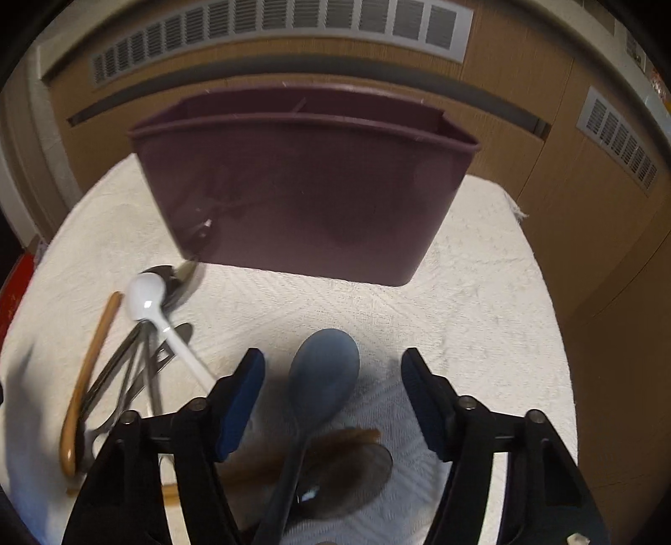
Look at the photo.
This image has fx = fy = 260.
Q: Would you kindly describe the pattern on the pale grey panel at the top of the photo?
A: Rows of slatted vent openings
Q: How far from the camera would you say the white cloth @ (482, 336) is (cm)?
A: 15.3
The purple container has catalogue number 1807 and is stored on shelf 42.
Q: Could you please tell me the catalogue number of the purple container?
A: The purple container's catalogue number is 1807.
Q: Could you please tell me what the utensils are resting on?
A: A white cloth-covered surface
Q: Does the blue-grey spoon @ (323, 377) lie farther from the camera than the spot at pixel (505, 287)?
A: Nope
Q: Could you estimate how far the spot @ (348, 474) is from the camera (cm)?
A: 10.2
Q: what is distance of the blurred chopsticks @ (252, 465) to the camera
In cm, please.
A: 10.0
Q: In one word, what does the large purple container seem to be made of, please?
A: Plastic
